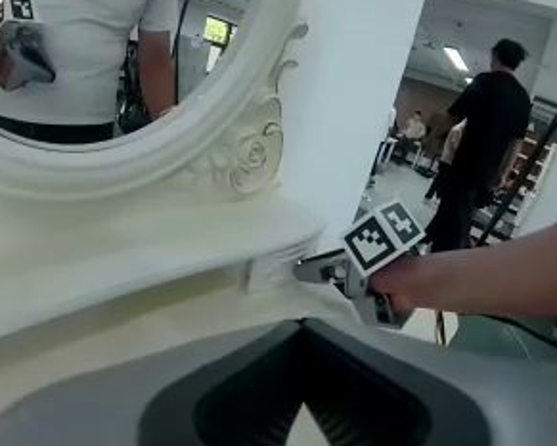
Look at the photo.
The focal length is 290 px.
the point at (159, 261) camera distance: 34 centimeters
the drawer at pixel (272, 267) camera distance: 48 centimeters
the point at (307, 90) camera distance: 51 centimeters
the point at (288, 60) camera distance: 41 centimeters
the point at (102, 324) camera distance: 33 centimeters
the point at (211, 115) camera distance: 37 centimeters
